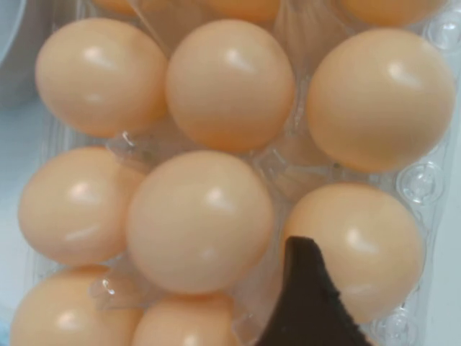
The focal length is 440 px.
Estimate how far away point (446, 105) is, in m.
0.13
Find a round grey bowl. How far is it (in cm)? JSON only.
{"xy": [18, 84], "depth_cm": 18.5}
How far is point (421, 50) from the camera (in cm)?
13.3
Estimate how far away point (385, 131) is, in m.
0.13
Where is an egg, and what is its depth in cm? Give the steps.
Position in the image: (382, 95)
Endpoints: (331, 51), (429, 150)
Apparent span = sqrt((429 - 331)**2 + (150 - 51)**2) = 139 px
Physical span ~ 4.4 cm
Depth = focal length * physical span / apparent span = 440 * 4.4 / 139 = 13.9 cm
